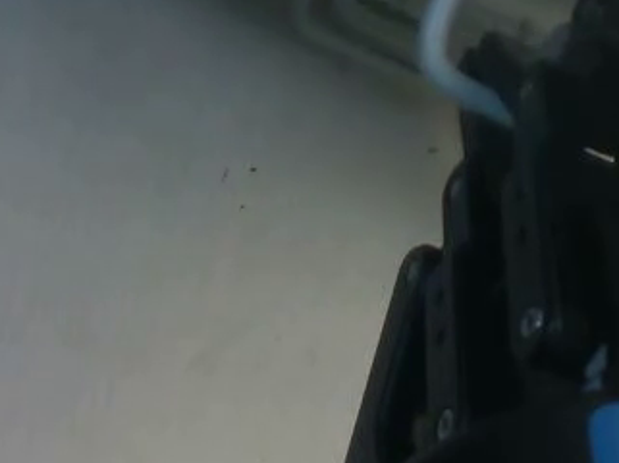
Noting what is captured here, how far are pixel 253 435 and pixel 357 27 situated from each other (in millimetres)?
190

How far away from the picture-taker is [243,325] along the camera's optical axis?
53.1 cm

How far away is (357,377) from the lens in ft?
1.77

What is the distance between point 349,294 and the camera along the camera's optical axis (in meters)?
0.54

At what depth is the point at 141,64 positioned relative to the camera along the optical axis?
0.51 metres

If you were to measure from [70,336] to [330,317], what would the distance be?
11.6 centimetres

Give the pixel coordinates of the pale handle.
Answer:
[434, 35]

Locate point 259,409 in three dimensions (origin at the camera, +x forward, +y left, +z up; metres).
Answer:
(0.536, 0.023, -0.082)

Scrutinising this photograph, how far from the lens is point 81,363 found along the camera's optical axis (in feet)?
1.71

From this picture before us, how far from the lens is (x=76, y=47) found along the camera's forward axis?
50.6 cm

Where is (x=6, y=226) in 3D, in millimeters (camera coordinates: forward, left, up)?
(510, 129, 2)

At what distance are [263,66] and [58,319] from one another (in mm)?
142

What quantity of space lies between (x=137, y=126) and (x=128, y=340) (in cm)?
9.5

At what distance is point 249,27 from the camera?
51.5 centimetres

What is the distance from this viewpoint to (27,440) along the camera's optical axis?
20.55 inches
